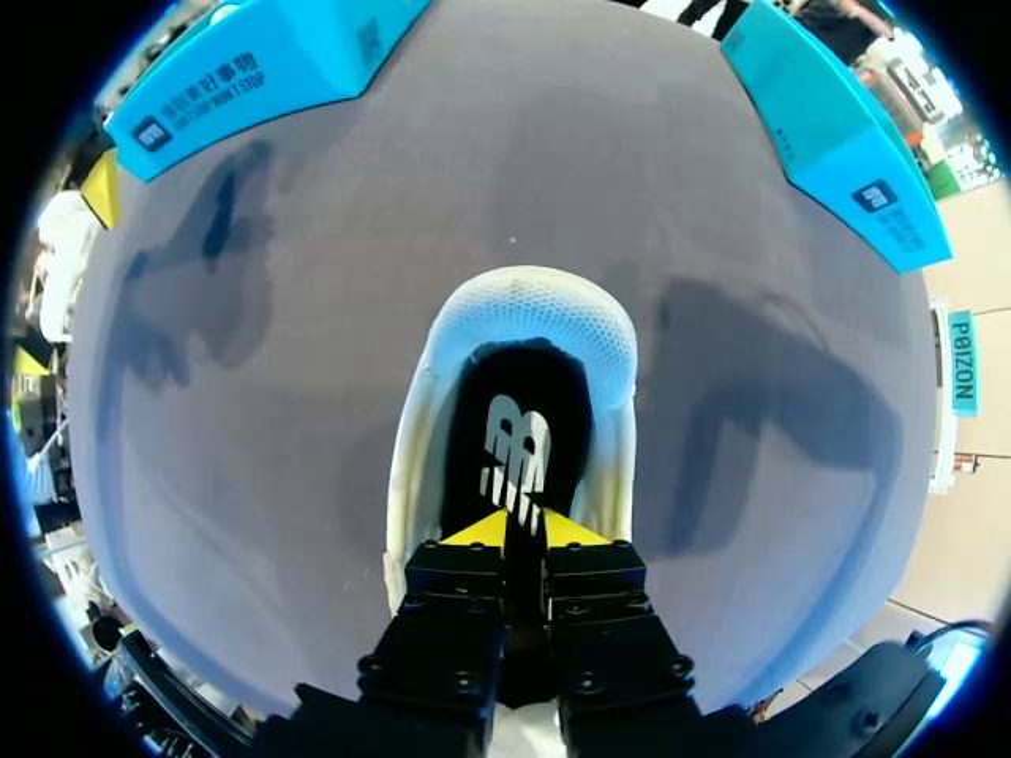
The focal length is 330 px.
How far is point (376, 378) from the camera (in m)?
0.167
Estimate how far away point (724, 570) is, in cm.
19.2
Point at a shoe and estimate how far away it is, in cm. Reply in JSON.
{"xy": [517, 419], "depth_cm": 11.4}
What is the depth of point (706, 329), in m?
0.192
